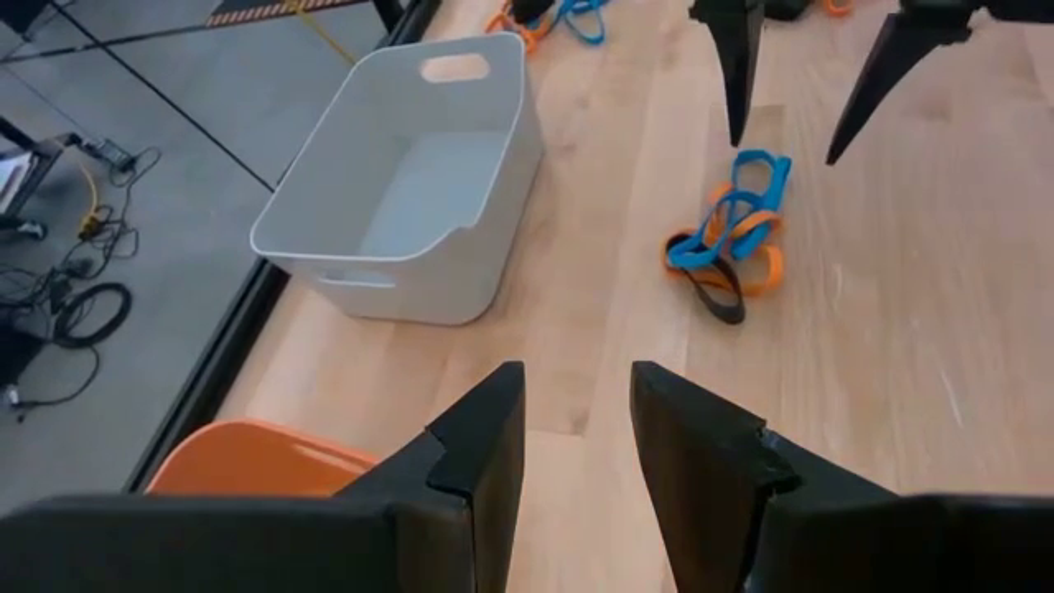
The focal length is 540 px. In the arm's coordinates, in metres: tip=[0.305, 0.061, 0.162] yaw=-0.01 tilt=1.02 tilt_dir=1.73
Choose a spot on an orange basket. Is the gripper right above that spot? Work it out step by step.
Orange basket: pixel (242, 458)
Going straight down, the gripper lands at: (655, 561)
Offset right in the picture ~ -0.190 m
Offset up in the picture ~ 0.045 m
Picture right, in the arm's axes = (cos(yaw), sin(yaw)) = (cos(-0.01), sin(-0.01)) = (1.000, -0.010)
Picture up, in the arm's axes = (-sin(yaw), cos(yaw)) = (0.010, 1.000)
Move = offset right * picture right + offset up * picture up = -0.190 * (1.000, -0.010) + 0.045 * (0.010, 1.000) = (-0.190, 0.047) m
New position = tip + move = (0.305, 0.061) + (-0.190, 0.047) = (0.115, 0.108) m
Length of the move = sqrt((-0.190)**2 + 0.047**2) = 0.196 m
Lined up (within 0.02 m)? 0.196 >= 0.02, so no
